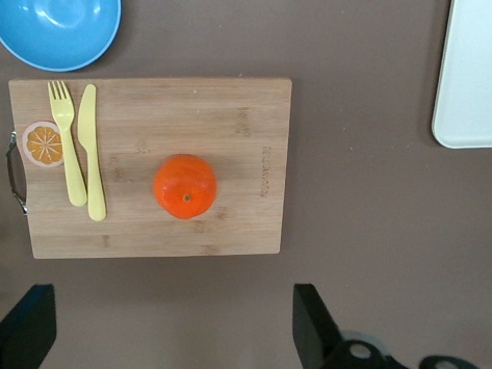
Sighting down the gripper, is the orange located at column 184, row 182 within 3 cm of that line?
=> Yes
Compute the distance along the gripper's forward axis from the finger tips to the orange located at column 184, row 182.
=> Something like 28.7 cm.
